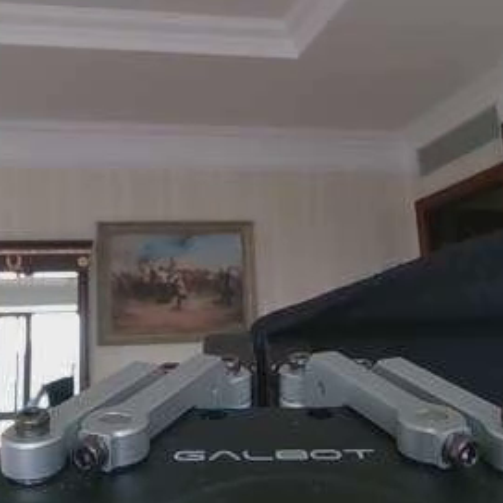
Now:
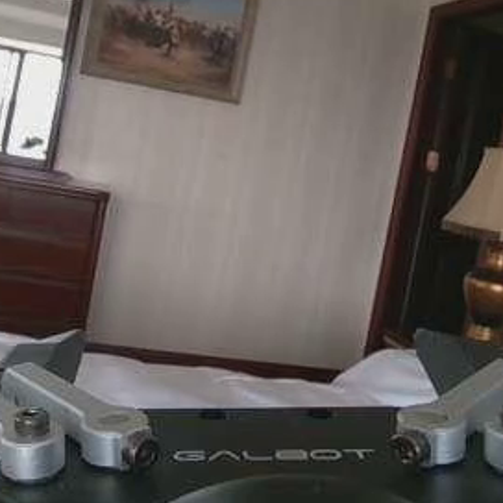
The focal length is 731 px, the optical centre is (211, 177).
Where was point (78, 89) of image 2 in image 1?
[99, 361]
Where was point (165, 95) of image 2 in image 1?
[185, 347]
